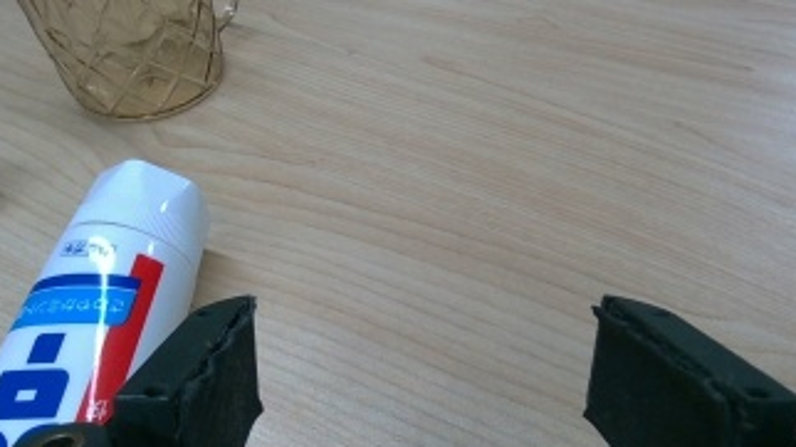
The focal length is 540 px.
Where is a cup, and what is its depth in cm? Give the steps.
Location: (132, 55)
Endpoints: (53, 60), (223, 60)
Size in the image = 223 - 53 = 170 px
Real size ≈ 6.9 cm
Depth = focal length * real size / size in the image = 540 * 6.9 / 170 = 21.9 cm
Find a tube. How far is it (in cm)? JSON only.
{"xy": [90, 322], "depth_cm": 13.3}
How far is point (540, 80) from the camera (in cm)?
24.5
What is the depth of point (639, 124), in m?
0.23
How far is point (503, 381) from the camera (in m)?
0.16
